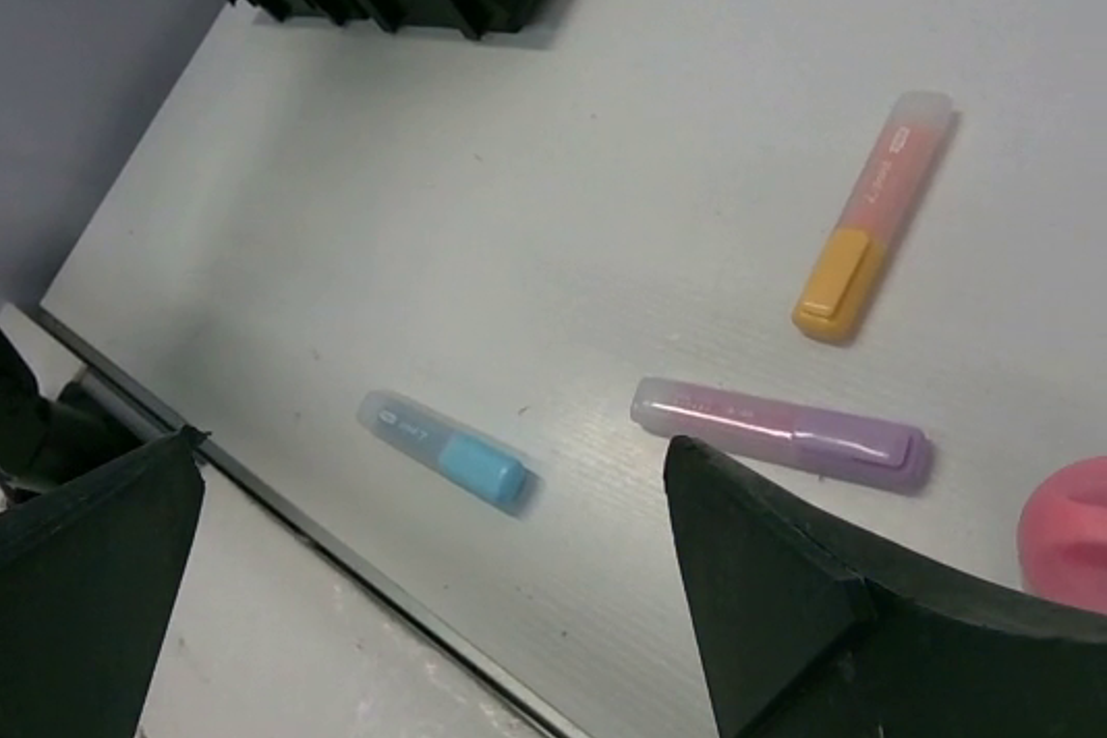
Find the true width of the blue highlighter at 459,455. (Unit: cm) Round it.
My estimate is 3 centimeters.
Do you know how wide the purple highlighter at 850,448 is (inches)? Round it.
roughly 1 inch
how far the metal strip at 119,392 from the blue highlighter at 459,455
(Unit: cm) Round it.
About 34 centimeters apart.
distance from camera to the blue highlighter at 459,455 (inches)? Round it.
It's 16 inches away.
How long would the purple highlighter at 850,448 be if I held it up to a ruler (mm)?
It comes to about 120 millimeters.
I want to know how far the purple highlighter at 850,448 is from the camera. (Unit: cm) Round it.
That's 31 centimeters.
